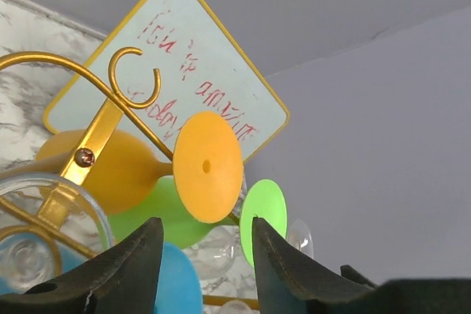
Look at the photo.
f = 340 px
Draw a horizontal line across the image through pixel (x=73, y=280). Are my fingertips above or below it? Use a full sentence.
The fingertips appear above pixel (x=73, y=280) in the image.

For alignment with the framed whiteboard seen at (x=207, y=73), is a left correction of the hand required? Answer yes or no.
Yes

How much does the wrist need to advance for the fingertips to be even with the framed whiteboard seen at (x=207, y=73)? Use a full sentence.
Looking down the gripper's axis, the fingertips are behind the framed whiteboard seen at (x=207, y=73) by 15.1 in.

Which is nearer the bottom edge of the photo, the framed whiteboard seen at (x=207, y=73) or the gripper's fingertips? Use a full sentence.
The gripper's fingertips are closer to the bottom edge than the framed whiteboard seen at (x=207, y=73).

